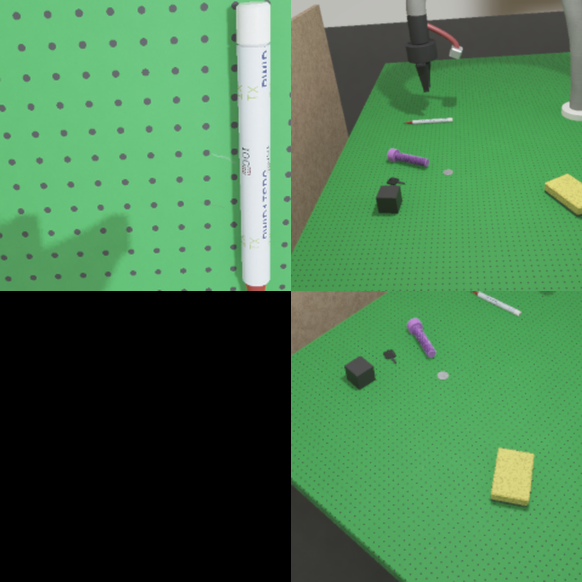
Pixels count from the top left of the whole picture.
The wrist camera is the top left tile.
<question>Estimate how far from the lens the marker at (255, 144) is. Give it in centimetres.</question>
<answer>approximately 17.8 centimeters</answer>
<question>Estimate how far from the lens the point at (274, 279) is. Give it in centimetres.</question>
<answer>approximately 21.2 centimeters</answer>
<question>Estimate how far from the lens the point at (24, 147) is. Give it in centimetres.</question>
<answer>approximately 19.4 centimeters</answer>
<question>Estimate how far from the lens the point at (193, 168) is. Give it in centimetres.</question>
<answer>approximately 19.5 centimeters</answer>
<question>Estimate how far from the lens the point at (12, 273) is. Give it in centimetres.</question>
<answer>approximately 21.5 centimeters</answer>
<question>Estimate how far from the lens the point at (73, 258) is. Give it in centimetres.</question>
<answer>approximately 21.1 centimeters</answer>
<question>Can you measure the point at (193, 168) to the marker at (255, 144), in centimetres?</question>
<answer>approximately 2.9 centimeters</answer>
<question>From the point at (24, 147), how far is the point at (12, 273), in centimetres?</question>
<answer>approximately 6.0 centimeters</answer>
